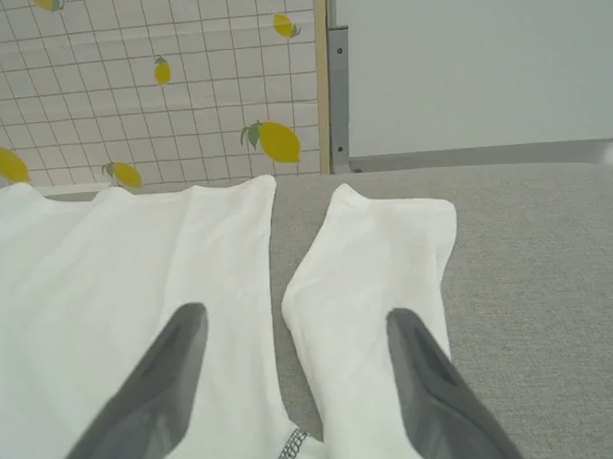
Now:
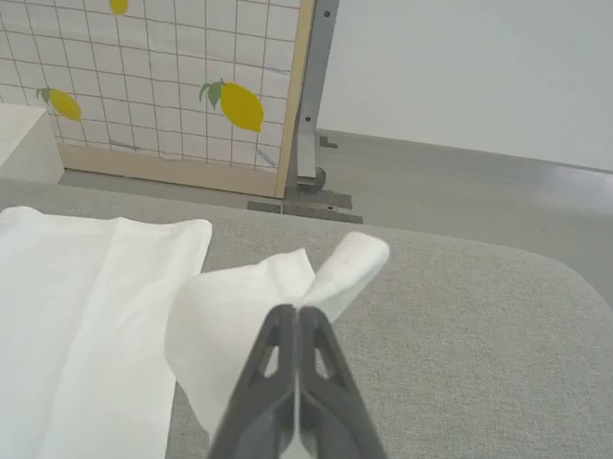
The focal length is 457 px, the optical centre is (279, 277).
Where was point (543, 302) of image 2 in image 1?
[606, 183]
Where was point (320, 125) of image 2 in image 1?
[352, 153]
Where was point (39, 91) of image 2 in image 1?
[104, 167]
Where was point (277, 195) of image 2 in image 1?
hidden
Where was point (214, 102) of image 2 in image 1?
[255, 143]
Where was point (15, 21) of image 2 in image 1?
[79, 109]
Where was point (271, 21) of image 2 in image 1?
[292, 58]
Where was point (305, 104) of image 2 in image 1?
[335, 135]
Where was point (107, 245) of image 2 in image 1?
[187, 202]
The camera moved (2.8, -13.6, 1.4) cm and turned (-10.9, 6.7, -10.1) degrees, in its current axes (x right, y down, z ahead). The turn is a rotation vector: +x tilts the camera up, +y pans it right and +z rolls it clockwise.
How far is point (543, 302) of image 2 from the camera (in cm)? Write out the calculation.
Match in image 1: (606, 183)
Lens distortion: small
Corrected for the turn = (606, 183) rotated by (10.9, -6.7, 10.1) degrees = (562, 153)
Shift in y = 153 − 302 = -149 px
Pixels from centre = 153 − 277 = -124 px
Depth = (focal length × move down − pixels from centre × move ahead) ÷ shift = (457 × (-13.6) − (-124) × 1.4) ÷ (-149) = (-6215.2 − (-173.6)) ÷ (-149) = -6041.6 ÷ (-149) = 40.5 cm
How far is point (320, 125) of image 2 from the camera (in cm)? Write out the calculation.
Match in image 1: (352, 153)
Lens distortion: small
Corrected for the turn = (352, 153) rotated by (10.9, -6.7, 10.1) degrees = (331, 68)
Shift in y = 68 − 125 = -57 px
Pixels from centre = 68 − 277 = -209 px
Depth = (focal length × move down − pixels from centre × move ahead) ÷ shift = (457 × (-13.6) − (-209) × 1.4) ÷ (-57) = (-6215.2 − (-292.6)) ÷ (-57) = -5922.6 ÷ (-57) = 103.9 cm
